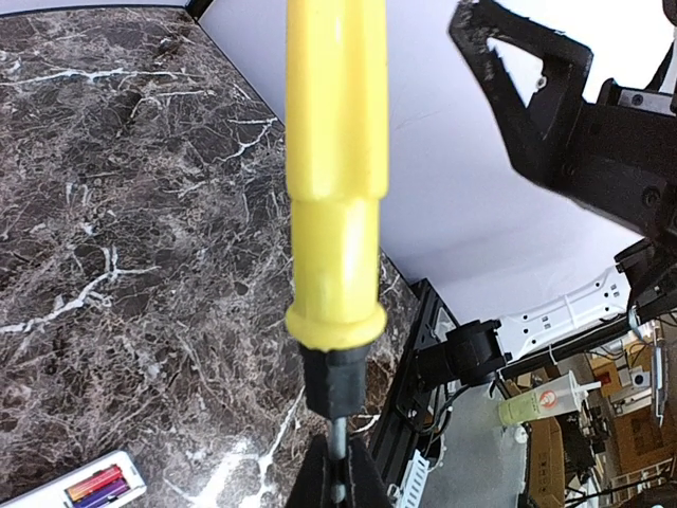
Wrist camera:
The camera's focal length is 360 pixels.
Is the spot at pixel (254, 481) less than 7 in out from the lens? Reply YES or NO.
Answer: NO
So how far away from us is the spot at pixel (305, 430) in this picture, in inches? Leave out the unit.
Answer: 13.6
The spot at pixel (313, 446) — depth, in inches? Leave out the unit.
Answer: 3.3
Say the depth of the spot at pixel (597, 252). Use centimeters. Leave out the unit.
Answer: 53.9
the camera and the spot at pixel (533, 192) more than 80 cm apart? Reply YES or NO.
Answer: NO
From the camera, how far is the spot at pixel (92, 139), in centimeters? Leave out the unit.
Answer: 30.7
